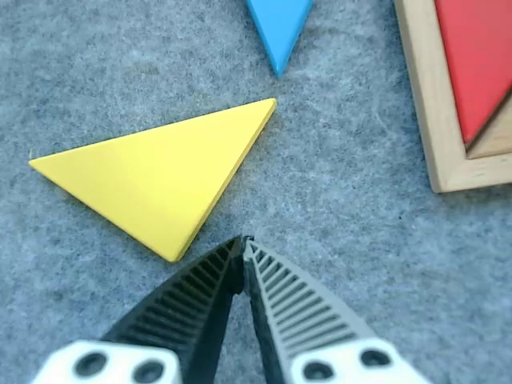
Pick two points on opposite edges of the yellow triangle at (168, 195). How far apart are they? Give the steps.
Real span: about 4.5 cm
Opposite edges: (151, 129), (183, 254)
Span in the image = sqrt((183 - 151)^2 + (254 - 129)^2) = 129 px
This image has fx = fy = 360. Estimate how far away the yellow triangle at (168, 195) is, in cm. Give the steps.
Depth = focal length * real span / span in the image = 360 * 4.5 / 129 = 12.6 cm
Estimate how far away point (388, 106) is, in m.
0.126
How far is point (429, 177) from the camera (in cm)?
12.4
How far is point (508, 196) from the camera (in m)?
0.121
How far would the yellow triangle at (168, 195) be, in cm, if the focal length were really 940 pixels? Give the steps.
Depth = focal length * real span / span in the image = 940 * 4.5 / 129 = 32.8 cm
